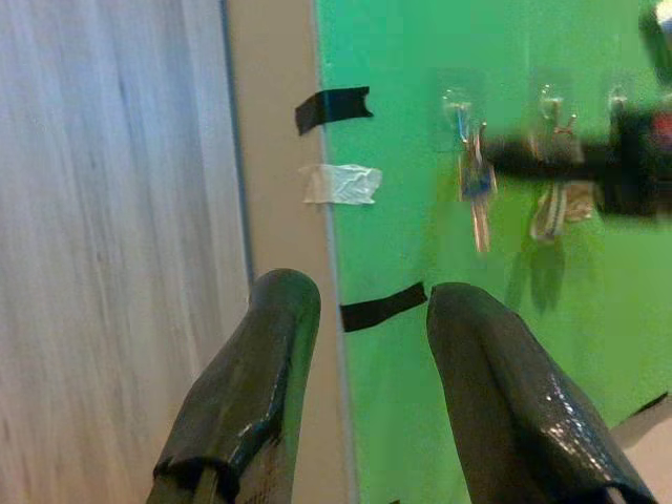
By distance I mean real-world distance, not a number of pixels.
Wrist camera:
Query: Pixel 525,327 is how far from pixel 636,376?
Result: About 14.4 inches
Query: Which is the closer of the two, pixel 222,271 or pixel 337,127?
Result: Pixel 337,127
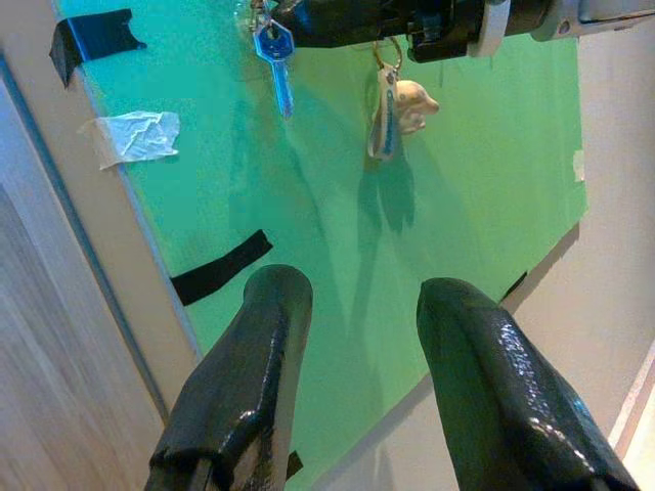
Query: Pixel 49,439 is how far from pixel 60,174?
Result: About 7.8 inches
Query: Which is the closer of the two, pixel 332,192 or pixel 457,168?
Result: Pixel 332,192
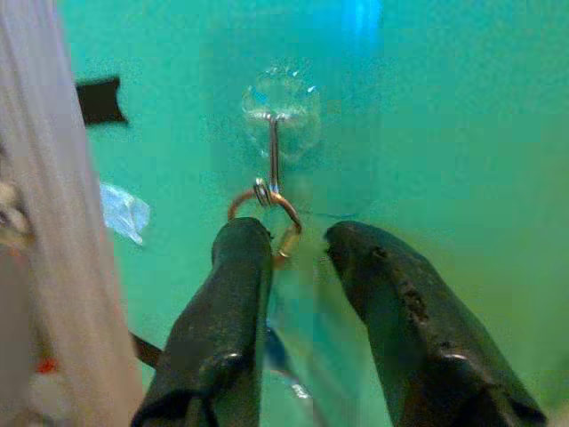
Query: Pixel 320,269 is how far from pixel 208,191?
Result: About 2.1 inches
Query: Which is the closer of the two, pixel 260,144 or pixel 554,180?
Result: Pixel 554,180
